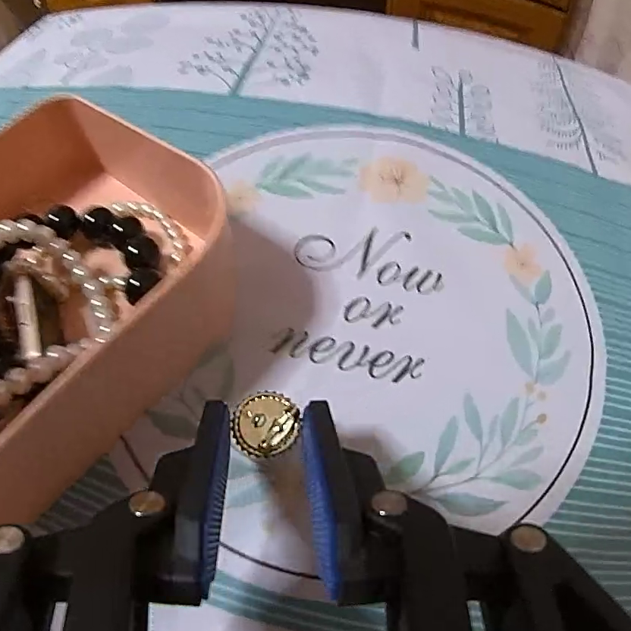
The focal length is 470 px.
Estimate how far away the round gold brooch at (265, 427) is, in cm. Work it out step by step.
Actual size ≈ 1.9 cm
Endpoints: (265, 391), (265, 458)
Apparent size = 458 - 391 = 67 px
Distance from the camera = focal length * actual size / apparent size = 470 * 1.9 / 67 = 13.3 cm
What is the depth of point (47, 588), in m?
0.060
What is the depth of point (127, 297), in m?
0.163
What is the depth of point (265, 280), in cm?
17.4
